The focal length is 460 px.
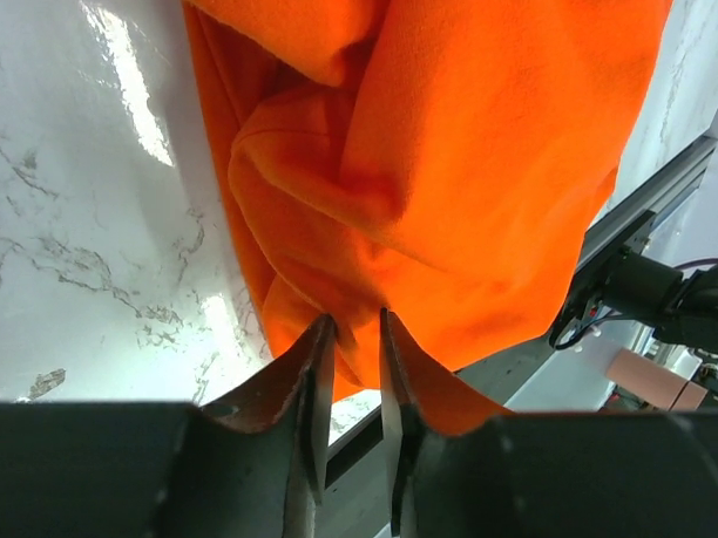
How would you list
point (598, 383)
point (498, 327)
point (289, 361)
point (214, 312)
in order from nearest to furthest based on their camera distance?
point (289, 361) → point (214, 312) → point (498, 327) → point (598, 383)

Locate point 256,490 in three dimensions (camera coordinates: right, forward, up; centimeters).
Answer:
(-1.2, 5.5, -2.6)

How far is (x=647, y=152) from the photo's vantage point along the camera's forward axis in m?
0.425

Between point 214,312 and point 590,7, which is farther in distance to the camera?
point 214,312

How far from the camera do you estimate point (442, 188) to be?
0.356 feet

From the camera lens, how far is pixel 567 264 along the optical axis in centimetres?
23.8

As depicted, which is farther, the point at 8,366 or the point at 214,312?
the point at 214,312

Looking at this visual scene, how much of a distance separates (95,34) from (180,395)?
0.395 feet

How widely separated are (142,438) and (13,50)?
105mm

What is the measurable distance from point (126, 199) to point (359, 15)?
8.1cm

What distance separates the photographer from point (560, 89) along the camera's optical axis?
10.8 centimetres

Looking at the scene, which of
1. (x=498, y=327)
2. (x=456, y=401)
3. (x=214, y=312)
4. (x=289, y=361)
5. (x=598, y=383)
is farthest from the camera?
(x=598, y=383)

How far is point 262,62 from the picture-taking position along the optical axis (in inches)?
4.79

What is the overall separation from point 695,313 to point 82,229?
0.464m

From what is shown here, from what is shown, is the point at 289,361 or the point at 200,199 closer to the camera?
the point at 289,361

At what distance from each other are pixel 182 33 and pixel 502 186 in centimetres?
9.2

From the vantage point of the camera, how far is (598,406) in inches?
36.03

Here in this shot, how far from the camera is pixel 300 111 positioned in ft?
0.361

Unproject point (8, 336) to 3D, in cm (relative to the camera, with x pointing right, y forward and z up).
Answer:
(-9.3, 12.1, -1.8)

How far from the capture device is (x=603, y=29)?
0.113m

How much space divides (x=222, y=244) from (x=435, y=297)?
81 mm

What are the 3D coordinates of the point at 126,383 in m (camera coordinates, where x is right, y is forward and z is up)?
(-0.077, 0.152, -0.038)

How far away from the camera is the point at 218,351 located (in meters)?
0.173
